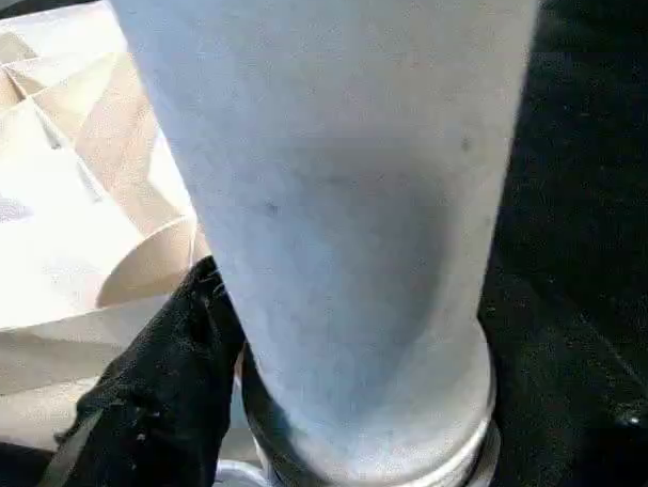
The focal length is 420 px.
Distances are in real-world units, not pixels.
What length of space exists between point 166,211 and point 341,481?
208mm

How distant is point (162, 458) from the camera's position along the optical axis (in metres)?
0.065

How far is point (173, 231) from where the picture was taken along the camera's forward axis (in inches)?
8.23

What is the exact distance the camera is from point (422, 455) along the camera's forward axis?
0.078 metres

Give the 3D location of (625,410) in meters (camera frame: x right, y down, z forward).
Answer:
(0.041, 0.023, 0.058)

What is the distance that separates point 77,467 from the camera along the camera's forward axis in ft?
0.183

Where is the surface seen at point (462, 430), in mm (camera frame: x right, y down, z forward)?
(26, 35, 78)

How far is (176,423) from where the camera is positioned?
6.7 cm

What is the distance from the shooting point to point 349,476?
80 millimetres

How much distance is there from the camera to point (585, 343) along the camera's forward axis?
0.223ft

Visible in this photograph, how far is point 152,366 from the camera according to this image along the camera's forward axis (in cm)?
6.8
